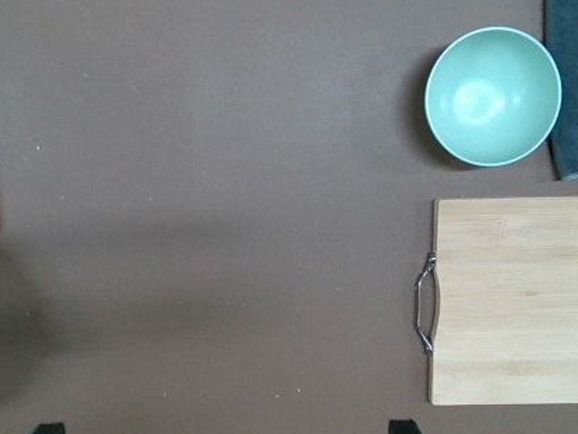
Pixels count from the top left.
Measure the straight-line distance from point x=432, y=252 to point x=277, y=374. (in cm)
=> roughly 22.4 cm
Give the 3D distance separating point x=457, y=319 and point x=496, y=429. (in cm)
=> It's about 14.8 cm.
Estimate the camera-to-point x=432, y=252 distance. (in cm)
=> I'd say 61.1 cm.
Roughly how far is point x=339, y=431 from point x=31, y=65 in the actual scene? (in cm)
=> 53.8 cm
